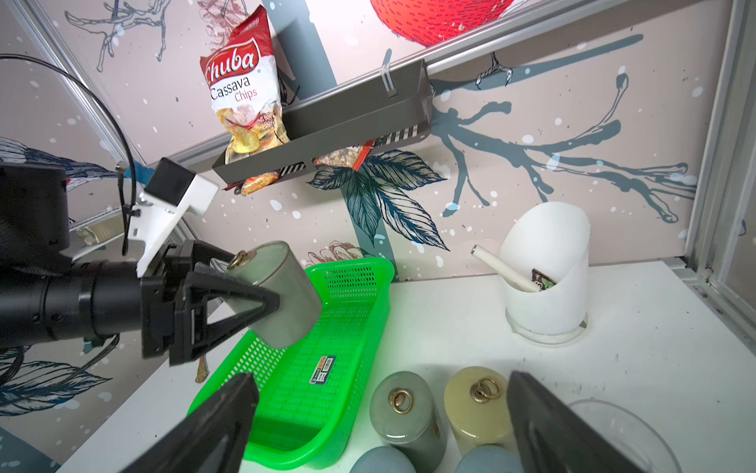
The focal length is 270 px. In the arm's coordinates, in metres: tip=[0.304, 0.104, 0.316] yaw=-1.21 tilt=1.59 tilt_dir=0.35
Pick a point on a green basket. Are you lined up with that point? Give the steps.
Green basket: pixel (305, 414)
Going straight down, the gripper lands: below the picture
Gap right in the picture ~ -0.214 m
Gap up in the picture ~ 0.211 m
Picture right, in the arm's axes = (cos(yaw), sin(yaw)) = (cos(-1.21), sin(-1.21)) = (0.353, -0.936)
Picture up, in the arm's axes = (-sin(yaw), cos(yaw)) = (0.936, 0.353)
Move = gap right * picture right + gap up * picture up = -0.214 * (0.353, -0.936) + 0.211 * (0.936, 0.353) = (0.122, 0.275) m
New position = tip + move = (0.304, 0.104) + (0.122, 0.275) = (0.426, 0.379) m
Distance to move = sqrt(0.122**2 + 0.275**2) = 0.301 m
Lined up (within 0.02 m)? 0.301 >= 0.02, so no
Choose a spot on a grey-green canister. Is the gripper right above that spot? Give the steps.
Grey-green canister: pixel (408, 427)
Going straight down, the gripper lands: below the picture
Gap right in the picture ~ -0.029 m
Gap up in the picture ~ 0.115 m
Picture right, in the arm's axes = (cos(yaw), sin(yaw)) = (cos(-1.21), sin(-1.21)) = (0.353, -0.936)
Picture up, in the arm's axes = (-sin(yaw), cos(yaw)) = (0.936, 0.353)
Move = gap right * picture right + gap up * picture up = -0.029 * (0.353, -0.936) + 0.115 * (0.936, 0.353) = (0.097, 0.068) m
New position = tip + move = (0.304, 0.104) + (0.097, 0.068) = (0.401, 0.172) m
Distance to move = sqrt(0.097**2 + 0.068**2) = 0.118 m
Lined up (within 0.02 m)? 0.118 >= 0.02, so no
